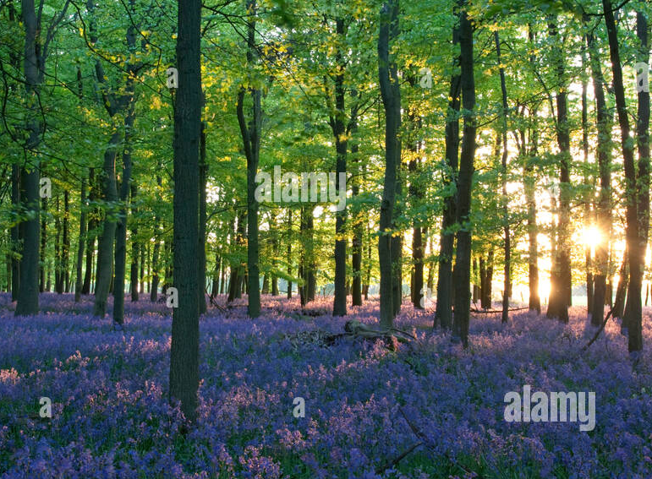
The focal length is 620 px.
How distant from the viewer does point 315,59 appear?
954 centimetres

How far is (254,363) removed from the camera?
10.5m

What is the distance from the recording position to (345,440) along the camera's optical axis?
6.31 m

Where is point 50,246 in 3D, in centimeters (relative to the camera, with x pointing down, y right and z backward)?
(48, -1991, -4374)

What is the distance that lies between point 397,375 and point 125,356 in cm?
466

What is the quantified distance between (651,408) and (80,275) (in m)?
29.2

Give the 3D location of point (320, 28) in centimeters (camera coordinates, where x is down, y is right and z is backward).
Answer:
(-362, -10, -1051)

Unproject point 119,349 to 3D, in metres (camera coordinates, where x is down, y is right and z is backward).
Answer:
(2.05, -3.85, -11.39)

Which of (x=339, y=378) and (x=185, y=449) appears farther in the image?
(x=339, y=378)

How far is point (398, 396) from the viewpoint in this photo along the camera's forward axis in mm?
8877

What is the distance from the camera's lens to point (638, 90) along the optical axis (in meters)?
15.2

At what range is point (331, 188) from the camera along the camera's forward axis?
26.5 metres

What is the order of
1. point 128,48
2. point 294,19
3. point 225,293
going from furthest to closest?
point 225,293, point 128,48, point 294,19

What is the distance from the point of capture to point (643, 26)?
19775 millimetres

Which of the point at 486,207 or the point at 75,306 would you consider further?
the point at 75,306

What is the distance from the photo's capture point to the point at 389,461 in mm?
5907

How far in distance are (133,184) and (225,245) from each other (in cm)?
557

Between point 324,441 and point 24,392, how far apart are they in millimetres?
3993

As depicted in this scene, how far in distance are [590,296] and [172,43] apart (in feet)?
72.2

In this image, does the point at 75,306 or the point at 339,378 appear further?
the point at 75,306

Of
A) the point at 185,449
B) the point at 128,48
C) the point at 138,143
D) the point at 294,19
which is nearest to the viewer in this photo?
the point at 185,449

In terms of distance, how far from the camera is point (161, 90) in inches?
405

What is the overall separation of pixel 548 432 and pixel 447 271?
10410 mm
